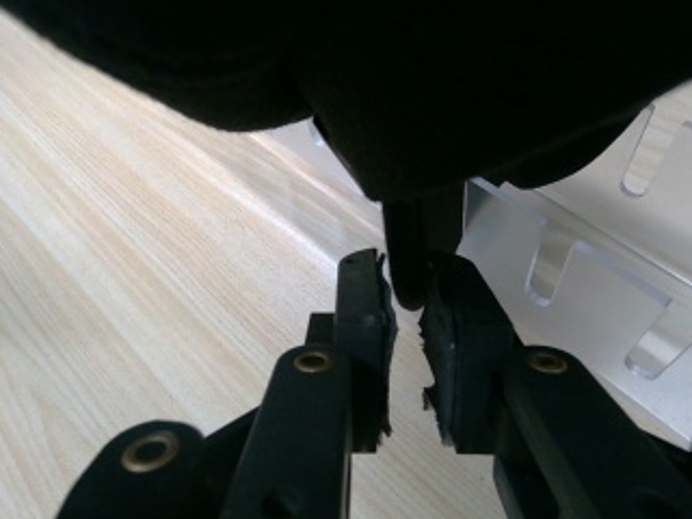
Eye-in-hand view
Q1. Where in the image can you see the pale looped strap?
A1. I'd need a view that shows the pale looped strap, and this one doesn't.

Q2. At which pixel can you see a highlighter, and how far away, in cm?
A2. There isn't a highlighter in this view.

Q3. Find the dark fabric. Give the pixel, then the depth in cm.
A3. x=411, y=264, 9.3 centimeters

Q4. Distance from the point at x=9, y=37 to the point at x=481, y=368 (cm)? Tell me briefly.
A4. It's about 40.5 centimeters.

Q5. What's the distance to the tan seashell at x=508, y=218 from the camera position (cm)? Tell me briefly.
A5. I can't spot any tan seashell.

